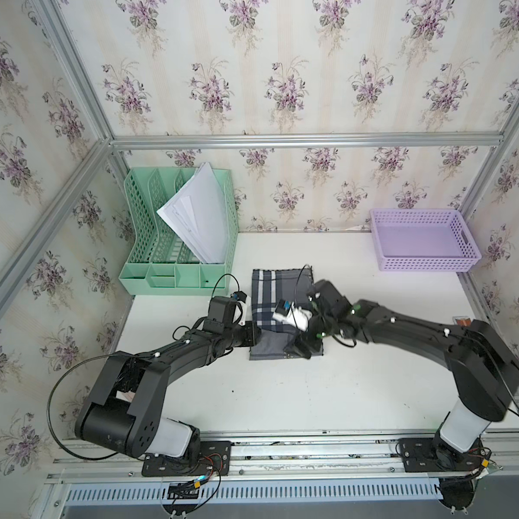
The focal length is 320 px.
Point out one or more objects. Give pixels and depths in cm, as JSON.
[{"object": "white paper sheets", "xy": [199, 209], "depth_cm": 96.3}, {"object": "green mesh file organizer", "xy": [164, 261], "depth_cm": 112.3}, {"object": "small circuit board", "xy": [189, 489], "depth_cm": 72.0}, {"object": "purple plastic basket", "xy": [406, 239], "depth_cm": 123.3}]
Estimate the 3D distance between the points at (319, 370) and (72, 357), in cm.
65.9
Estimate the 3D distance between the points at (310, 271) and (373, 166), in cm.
41.6
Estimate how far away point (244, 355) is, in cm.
90.3
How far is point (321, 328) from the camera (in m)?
0.733
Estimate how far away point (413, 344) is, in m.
0.536
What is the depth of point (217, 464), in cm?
73.4
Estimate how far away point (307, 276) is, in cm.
108.0
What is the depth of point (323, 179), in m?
1.109
